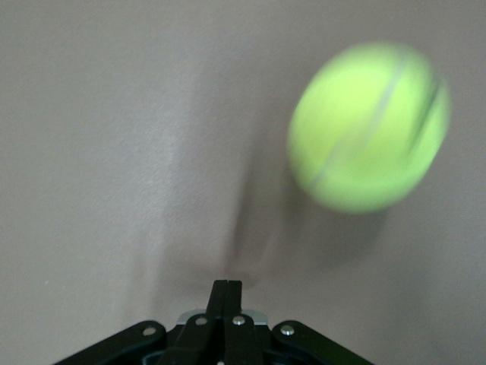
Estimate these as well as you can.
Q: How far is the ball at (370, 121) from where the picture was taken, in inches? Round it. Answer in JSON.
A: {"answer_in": 6}
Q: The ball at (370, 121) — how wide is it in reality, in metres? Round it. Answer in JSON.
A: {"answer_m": 0.08}
